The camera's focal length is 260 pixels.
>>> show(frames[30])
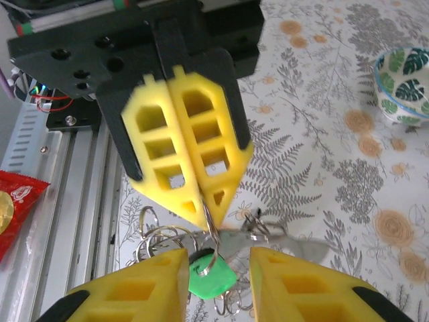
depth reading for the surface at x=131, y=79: 9.7 cm
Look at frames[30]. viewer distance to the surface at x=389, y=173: 32.2 cm
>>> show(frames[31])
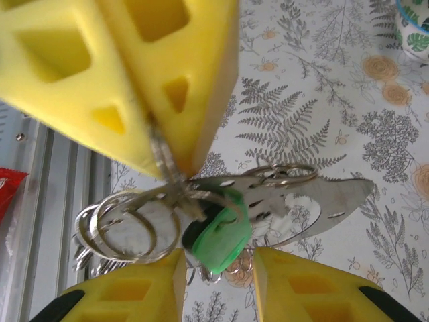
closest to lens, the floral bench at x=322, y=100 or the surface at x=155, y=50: the surface at x=155, y=50
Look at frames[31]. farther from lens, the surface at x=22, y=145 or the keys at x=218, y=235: the surface at x=22, y=145
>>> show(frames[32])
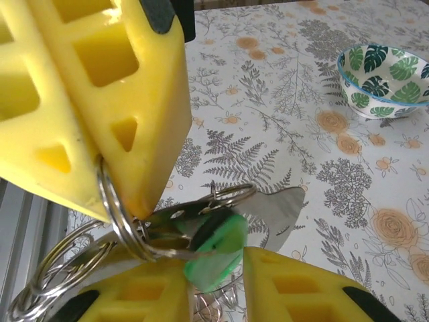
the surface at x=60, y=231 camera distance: 24.9 cm
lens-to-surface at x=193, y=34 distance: 11.7 cm
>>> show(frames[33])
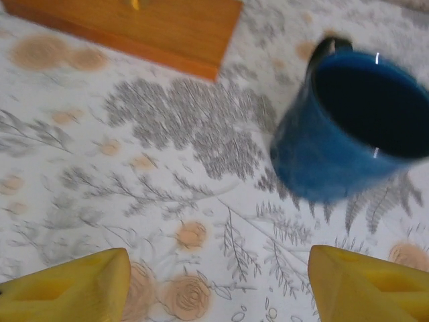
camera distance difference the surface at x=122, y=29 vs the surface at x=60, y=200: 6.6 cm
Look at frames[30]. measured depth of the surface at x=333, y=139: 34.6 cm
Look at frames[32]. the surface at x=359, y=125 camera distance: 33.6 cm
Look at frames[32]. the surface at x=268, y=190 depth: 27.7 cm
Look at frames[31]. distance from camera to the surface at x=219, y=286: 21.6 cm
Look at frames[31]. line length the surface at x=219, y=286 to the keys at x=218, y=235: 14.8 cm
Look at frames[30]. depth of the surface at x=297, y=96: 38.3 cm
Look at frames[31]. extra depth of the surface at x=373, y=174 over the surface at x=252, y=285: 3.5 cm
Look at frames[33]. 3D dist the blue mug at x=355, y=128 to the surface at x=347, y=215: 7.1 cm
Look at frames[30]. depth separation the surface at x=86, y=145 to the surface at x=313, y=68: 6.6 cm
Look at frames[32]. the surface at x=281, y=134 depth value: 32.6 cm
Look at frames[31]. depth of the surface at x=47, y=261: 23.6 cm
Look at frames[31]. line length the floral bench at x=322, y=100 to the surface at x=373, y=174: 9.6 cm
